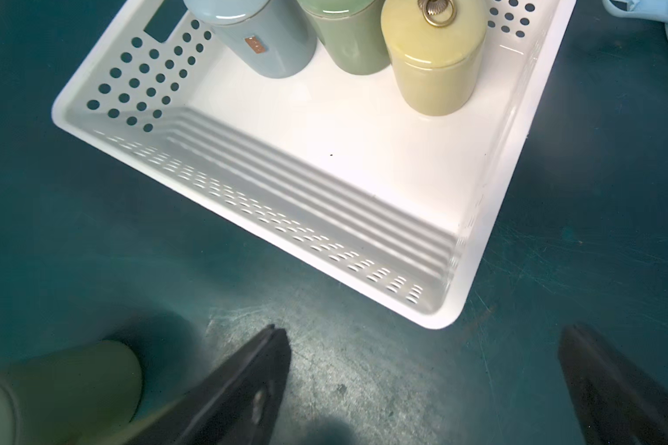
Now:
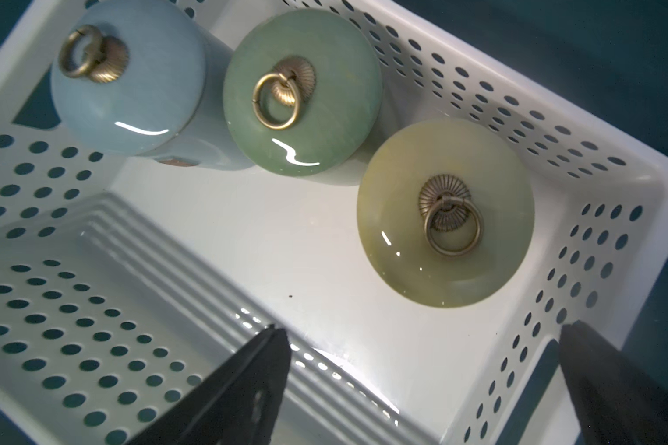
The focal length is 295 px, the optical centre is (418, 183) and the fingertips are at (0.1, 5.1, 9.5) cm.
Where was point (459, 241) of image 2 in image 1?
[443, 18]
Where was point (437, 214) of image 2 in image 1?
[429, 3]
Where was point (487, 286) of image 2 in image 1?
[463, 44]
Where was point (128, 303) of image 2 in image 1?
[208, 174]
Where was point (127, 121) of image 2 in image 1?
[230, 0]
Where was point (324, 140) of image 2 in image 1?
out of view
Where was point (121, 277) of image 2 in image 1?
[200, 162]
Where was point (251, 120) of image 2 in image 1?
out of view
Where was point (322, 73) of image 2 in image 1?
out of view
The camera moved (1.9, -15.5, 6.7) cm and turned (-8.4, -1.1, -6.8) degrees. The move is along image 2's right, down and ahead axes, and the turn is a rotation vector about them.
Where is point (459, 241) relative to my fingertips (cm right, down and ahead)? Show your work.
In image 1: (443, 18)
Lens distortion: small, but non-square pixels can throw off triangulation
Estimated depth ≈ 12.3 cm
Right of the camera = (x - centre x) · depth / focal length = (459 - 418) · 12.3 / 295 = 1.7 cm
Down from the camera = (y - centre y) · depth / focal length = (241 - 183) · 12.3 / 295 = 2.4 cm
Offset = (right, down, depth) - fingertips = (1.7, 2.4, 12.3) - (0.1, 5.1, 9.5) = (1.6, -2.7, 2.8) cm
Between the fingers? no
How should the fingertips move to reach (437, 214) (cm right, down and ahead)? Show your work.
In image 1: (429, 3)
Lens distortion: small, but non-square pixels can throw off triangulation
Estimated depth ≈ 12.1 cm
Right of the camera = (x - centre x) · depth / focal length = (437 - 418) · 12.1 / 295 = 0.8 cm
Down from the camera = (y - centre y) · depth / focal length = (214 - 183) · 12.1 / 295 = 1.3 cm
Offset = (right, down, depth) - fingertips = (0.8, 1.3, 12.1) - (0.1, 5.1, 9.5) = (0.7, -3.8, 2.6) cm
Between the fingers? no
